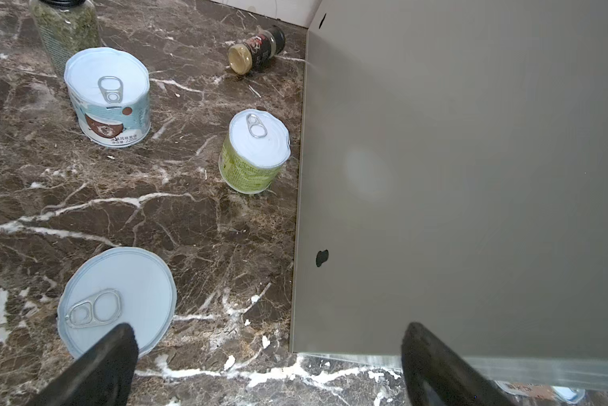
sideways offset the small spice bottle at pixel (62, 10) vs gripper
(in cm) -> 18.7 centimetres left
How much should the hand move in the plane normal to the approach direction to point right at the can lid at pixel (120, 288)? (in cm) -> 10.5 centimetres left, 6.1 centimetres down
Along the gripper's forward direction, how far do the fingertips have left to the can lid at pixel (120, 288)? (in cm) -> ~8.4 centimetres
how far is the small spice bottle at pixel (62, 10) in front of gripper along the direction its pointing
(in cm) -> ~23.3 centimetres
